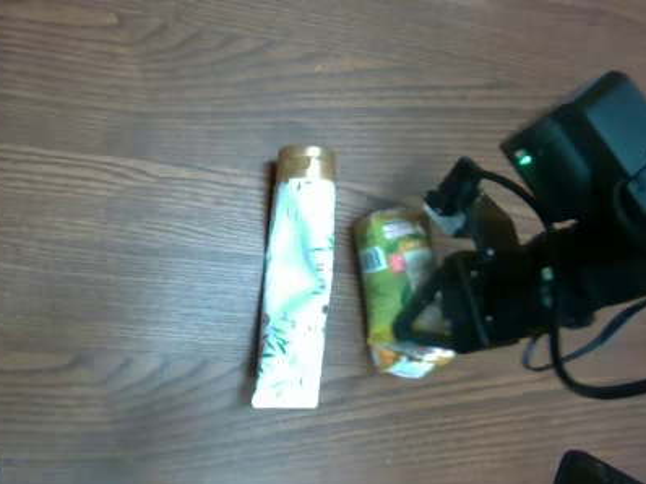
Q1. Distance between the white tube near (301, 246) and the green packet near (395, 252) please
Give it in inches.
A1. 2.9 in

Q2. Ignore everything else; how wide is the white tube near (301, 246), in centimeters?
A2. 5.8 cm

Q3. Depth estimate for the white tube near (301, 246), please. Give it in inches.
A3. 16.5 in

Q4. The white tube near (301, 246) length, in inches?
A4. 8.2 in

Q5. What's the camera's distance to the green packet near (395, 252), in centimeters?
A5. 41.8 cm

